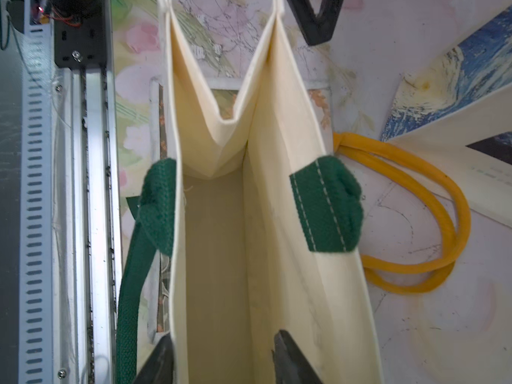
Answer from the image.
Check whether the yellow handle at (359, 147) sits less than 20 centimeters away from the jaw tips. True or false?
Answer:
False
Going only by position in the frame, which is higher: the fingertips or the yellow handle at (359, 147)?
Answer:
The yellow handle at (359, 147)
